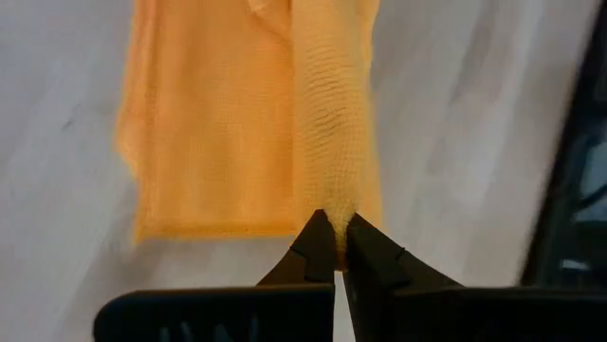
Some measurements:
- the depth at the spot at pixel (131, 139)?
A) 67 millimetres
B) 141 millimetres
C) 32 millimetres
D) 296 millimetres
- B) 141 millimetres
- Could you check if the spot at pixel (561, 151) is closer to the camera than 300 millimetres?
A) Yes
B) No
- A) Yes
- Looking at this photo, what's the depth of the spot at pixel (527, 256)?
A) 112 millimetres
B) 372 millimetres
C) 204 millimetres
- C) 204 millimetres
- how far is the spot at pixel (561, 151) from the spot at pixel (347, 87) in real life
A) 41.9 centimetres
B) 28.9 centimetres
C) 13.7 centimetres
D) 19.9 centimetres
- D) 19.9 centimetres
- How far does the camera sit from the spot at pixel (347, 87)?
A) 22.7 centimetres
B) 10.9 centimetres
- B) 10.9 centimetres
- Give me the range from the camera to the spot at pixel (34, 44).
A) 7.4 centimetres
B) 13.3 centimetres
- B) 13.3 centimetres
